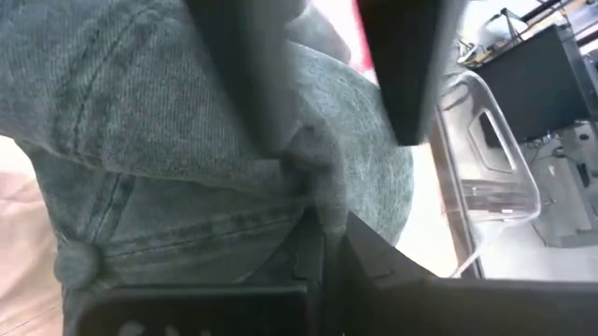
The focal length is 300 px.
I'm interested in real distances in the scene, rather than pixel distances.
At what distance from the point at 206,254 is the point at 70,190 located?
0.06m

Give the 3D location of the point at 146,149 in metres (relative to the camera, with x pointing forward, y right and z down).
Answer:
(0.089, -0.044, -0.006)

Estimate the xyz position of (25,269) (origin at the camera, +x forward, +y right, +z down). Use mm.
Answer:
(190, -172, 63)

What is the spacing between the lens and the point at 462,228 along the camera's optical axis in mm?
406

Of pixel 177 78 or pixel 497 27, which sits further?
pixel 497 27

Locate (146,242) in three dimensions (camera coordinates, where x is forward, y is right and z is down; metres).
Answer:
(0.108, -0.055, 0.026)

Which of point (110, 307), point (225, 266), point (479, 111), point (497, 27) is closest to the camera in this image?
point (110, 307)

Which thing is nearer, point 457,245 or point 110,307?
point 110,307

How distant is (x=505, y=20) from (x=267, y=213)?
12.740 feet

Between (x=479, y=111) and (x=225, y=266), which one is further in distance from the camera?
(x=479, y=111)

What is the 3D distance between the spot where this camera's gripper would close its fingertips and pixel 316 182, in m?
0.02

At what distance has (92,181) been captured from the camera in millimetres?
108

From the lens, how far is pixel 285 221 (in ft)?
0.34

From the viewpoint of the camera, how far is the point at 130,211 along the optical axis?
10.9cm

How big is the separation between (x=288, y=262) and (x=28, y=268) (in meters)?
0.21

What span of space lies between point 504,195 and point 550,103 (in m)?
2.17

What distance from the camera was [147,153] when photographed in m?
0.09

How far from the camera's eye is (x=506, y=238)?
6.459ft

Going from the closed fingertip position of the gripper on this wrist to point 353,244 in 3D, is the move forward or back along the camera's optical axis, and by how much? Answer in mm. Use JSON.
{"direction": "back", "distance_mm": 33}

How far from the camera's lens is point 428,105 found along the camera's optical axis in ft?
0.29

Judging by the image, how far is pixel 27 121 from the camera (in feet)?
0.29

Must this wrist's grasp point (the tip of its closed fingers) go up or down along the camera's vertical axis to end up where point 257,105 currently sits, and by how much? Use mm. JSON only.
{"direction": "up", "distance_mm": 33}

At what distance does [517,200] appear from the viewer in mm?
356

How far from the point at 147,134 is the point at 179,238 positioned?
0.04m

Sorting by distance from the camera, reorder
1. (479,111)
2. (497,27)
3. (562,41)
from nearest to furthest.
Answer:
1. (479,111)
2. (562,41)
3. (497,27)

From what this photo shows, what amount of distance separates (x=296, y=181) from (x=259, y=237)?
2.5cm

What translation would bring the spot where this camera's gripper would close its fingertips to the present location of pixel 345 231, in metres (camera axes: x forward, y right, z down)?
(-0.024, 0.003, -0.001)
